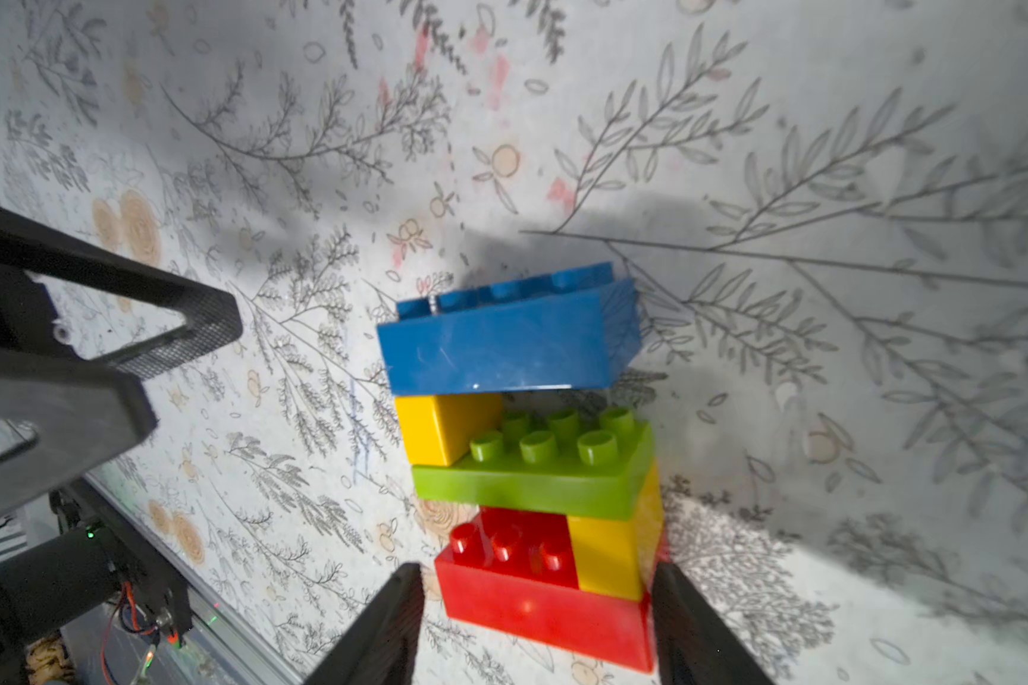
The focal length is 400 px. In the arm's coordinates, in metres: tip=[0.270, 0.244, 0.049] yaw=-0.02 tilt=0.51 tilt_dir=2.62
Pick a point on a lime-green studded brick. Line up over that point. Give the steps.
Lime-green studded brick: pixel (555, 467)
Spot straight below the gripper: (553, 561)
Error right in the image ~ 0.000 m
Error up in the image ~ 0.025 m
Image right, in the arm's axes = (cos(yaw), sin(yaw)) = (cos(-0.02), sin(-0.02)) = (1.000, -0.020)
Image up, in the arm's axes = (-sin(yaw), cos(yaw)) = (0.020, 1.000)
Move = error right * image right + error up * image up = 0.000 * (1.000, -0.020) + 0.025 * (0.020, 1.000) = (0.001, 0.025) m
New position = tip + move = (0.270, 0.244) + (0.001, 0.025) = (0.271, 0.269) m
Distance to move = sqrt(0.001**2 + 0.025**2) = 0.025 m
Lined up before the move (within 0.02 m)? 0.025 >= 0.02, so no
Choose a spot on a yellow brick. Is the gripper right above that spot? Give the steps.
Yellow brick: pixel (441, 422)
Spot straight below the gripper: (553, 561)
Error right in the image ~ -0.033 m
Error up in the image ~ 0.030 m
Image right, in the arm's axes = (cos(yaw), sin(yaw)) = (cos(-0.02), sin(-0.02)) = (1.000, -0.020)
Image up, in the arm's axes = (-sin(yaw), cos(yaw)) = (0.020, 1.000)
Move = error right * image right + error up * image up = -0.033 * (1.000, -0.020) + 0.030 * (0.020, 1.000) = (-0.032, 0.031) m
New position = tip + move = (0.270, 0.244) + (-0.032, 0.031) = (0.238, 0.275) m
Distance to move = sqrt((-0.032)**2 + 0.031**2) = 0.045 m
Lined up (within 0.02 m)? 0.045 >= 0.02, so no
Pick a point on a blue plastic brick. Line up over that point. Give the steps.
Blue plastic brick: pixel (548, 330)
Spot straight below the gripper: (553, 561)
Error right in the image ~ 0.000 m
Error up in the image ~ 0.057 m
Image right, in the arm's axes = (cos(yaw), sin(yaw)) = (cos(-0.02), sin(-0.02)) = (1.000, -0.020)
Image up, in the arm's axes = (-sin(yaw), cos(yaw)) = (0.020, 1.000)
Move = error right * image right + error up * image up = 0.000 * (1.000, -0.020) + 0.057 * (0.020, 1.000) = (0.001, 0.057) m
New position = tip + move = (0.270, 0.244) + (0.001, 0.057) = (0.271, 0.301) m
Distance to move = sqrt(0.001**2 + 0.057**2) = 0.057 m
Lined up before the move (within 0.02 m)? 0.057 >= 0.02, so no
